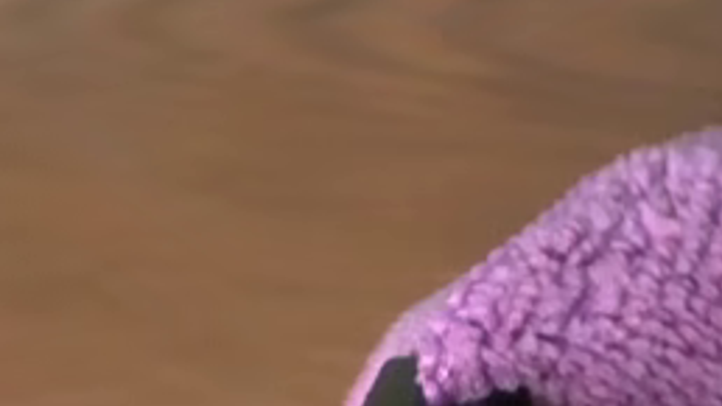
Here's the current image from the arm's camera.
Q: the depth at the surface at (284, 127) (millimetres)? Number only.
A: 481
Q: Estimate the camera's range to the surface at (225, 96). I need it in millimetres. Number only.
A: 504
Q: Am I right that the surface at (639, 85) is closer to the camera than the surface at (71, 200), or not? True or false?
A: True.
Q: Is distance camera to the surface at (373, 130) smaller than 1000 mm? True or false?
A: True.
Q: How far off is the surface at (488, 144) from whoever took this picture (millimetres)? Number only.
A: 435
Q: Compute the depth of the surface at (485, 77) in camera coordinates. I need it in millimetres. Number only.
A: 451
